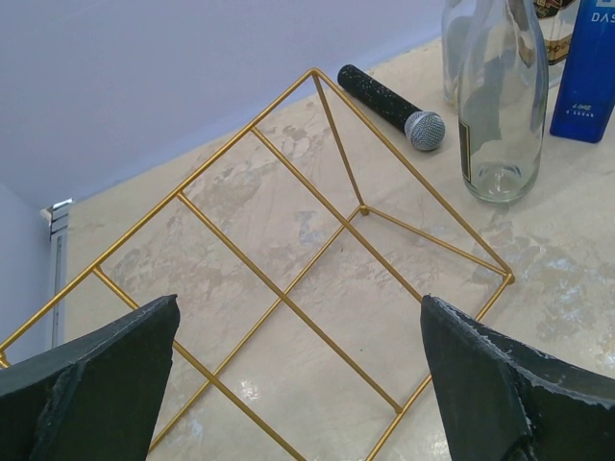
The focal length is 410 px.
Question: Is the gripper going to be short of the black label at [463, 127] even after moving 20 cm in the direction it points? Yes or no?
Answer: Yes.

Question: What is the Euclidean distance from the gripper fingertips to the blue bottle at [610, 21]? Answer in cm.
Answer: 44.6

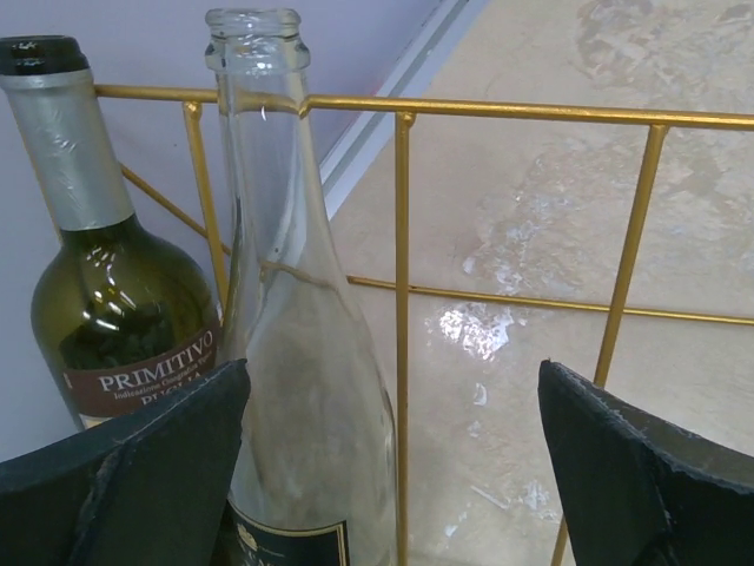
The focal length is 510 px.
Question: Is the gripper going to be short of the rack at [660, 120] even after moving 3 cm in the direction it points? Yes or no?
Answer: Yes.

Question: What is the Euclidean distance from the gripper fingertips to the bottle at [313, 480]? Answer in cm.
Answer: 8.8

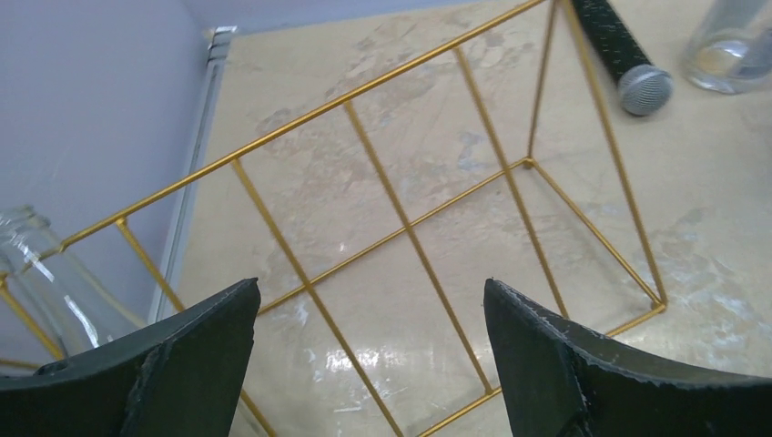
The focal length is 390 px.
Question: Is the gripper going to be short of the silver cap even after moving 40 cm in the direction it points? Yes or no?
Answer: No.

